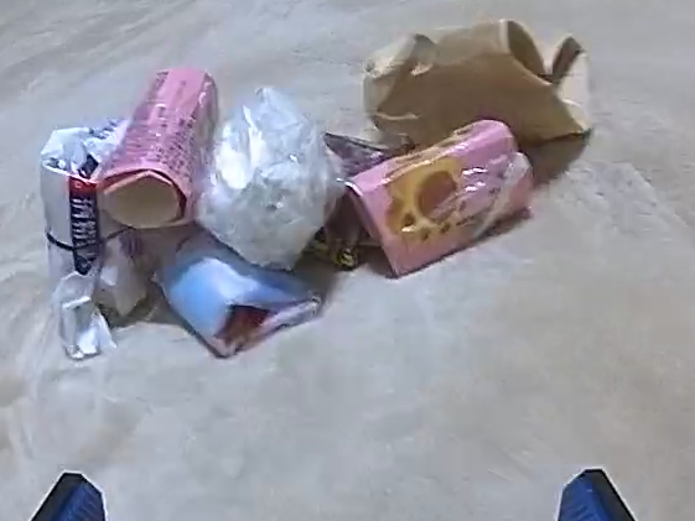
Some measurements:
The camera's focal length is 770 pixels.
**To reach the brown paper bag at (428, 86), which way would the pink snack packet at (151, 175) need to slide across the image, right or left?**
right

**For reaching the pink snack packet, does the brown paper bag at (428, 86) go up or down in the picture?**
down

**Can you tell me if the pink snack packet is too wide for a gripper that opens to 0.07 m? (yes/no)**
no

